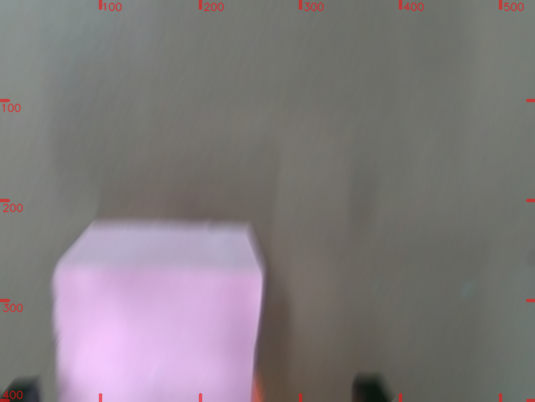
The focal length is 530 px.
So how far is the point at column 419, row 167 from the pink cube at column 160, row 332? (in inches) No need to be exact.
5 inches

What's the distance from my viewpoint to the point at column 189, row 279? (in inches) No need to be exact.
6 inches

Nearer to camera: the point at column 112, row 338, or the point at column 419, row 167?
The point at column 112, row 338

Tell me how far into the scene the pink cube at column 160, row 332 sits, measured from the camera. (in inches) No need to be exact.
6 inches

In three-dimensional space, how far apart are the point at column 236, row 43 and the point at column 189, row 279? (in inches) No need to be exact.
4 inches

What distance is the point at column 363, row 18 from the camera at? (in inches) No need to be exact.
8 inches

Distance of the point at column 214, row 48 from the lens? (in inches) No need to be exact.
8 inches

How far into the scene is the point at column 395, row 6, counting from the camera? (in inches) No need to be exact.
8 inches

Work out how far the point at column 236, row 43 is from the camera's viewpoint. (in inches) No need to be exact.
8 inches

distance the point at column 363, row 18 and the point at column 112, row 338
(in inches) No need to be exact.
6 inches

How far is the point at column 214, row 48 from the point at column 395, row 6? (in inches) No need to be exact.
3 inches

